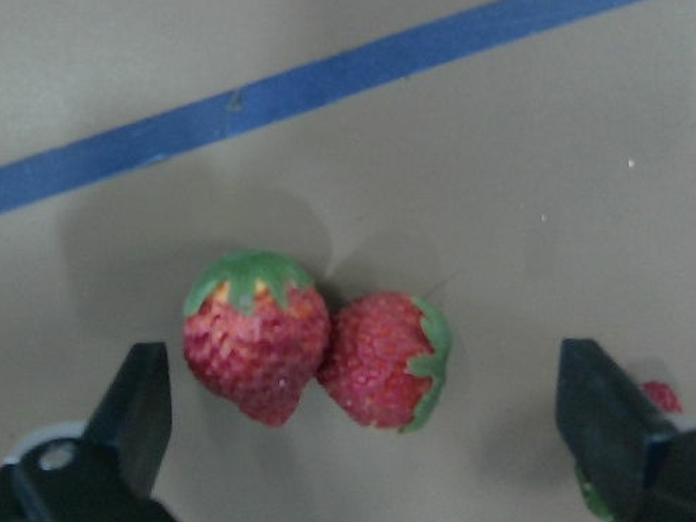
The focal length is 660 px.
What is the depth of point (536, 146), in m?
0.158
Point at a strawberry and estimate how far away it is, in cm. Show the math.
Pixel: (256, 336)
Edge pixels: (214, 392), (298, 265)
Size in pixels = √((298 - 214)² + (392 - 265)²) = 152 px
Actual size ≈ 3.2 cm
Distance = focal length × actual size / size in pixels = 660 × 3.2 / 152 = 13.9 cm
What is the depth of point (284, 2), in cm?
13.7
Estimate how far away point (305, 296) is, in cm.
14.1
